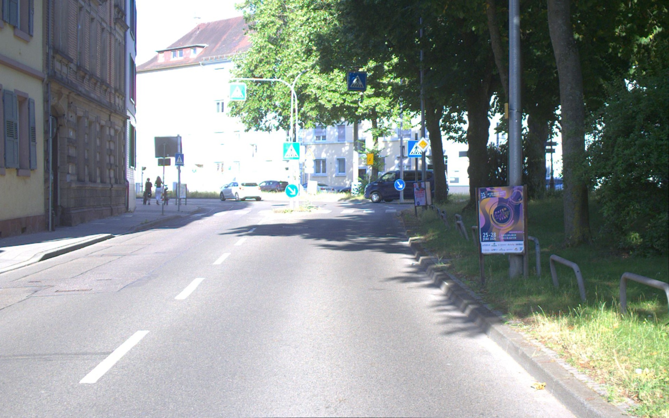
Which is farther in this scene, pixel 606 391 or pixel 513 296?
pixel 513 296

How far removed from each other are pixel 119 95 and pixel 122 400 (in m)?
39.4

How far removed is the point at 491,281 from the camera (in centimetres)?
1570

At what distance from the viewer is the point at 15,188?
29055 millimetres

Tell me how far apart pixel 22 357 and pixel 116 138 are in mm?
36544

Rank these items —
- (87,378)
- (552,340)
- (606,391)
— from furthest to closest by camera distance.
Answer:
(552,340)
(87,378)
(606,391)

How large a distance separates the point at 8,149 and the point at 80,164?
8.52 meters

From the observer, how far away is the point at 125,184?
47307mm

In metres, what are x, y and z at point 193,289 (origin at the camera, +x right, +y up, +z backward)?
(-1.79, -1.09, -15.38)

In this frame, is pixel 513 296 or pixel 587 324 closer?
pixel 587 324

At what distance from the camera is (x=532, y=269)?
50.3 feet

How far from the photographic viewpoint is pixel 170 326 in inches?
463

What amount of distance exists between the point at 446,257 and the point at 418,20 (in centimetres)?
2176

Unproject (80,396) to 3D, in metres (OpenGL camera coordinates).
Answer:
(-1.73, -1.31, -8.21)

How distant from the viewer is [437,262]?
784 inches

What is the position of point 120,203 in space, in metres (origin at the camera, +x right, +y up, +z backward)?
(-8.16, 0.03, -46.01)

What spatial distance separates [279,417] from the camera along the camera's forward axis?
7.59 metres

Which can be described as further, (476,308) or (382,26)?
(382,26)

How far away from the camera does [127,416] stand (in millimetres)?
7467

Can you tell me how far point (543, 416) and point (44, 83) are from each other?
2659cm

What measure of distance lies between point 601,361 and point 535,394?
0.78 metres

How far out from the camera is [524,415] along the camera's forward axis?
25.3 feet

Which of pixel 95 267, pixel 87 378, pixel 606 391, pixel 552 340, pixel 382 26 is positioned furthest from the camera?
pixel 382 26
